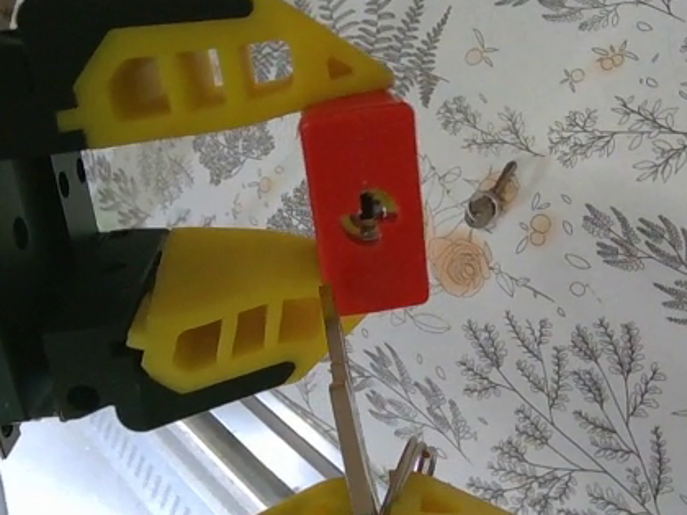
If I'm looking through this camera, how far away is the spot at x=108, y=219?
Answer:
48 cm
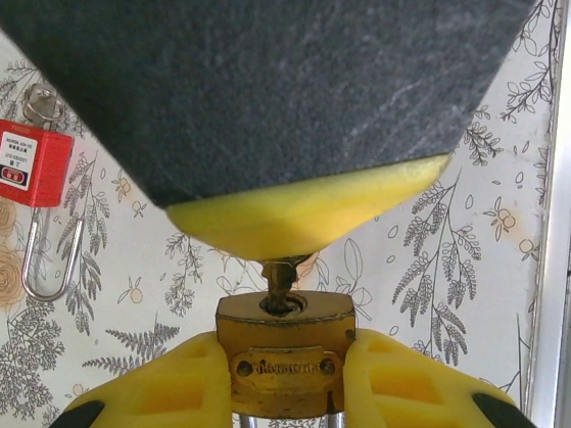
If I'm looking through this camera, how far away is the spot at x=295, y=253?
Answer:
7 cm
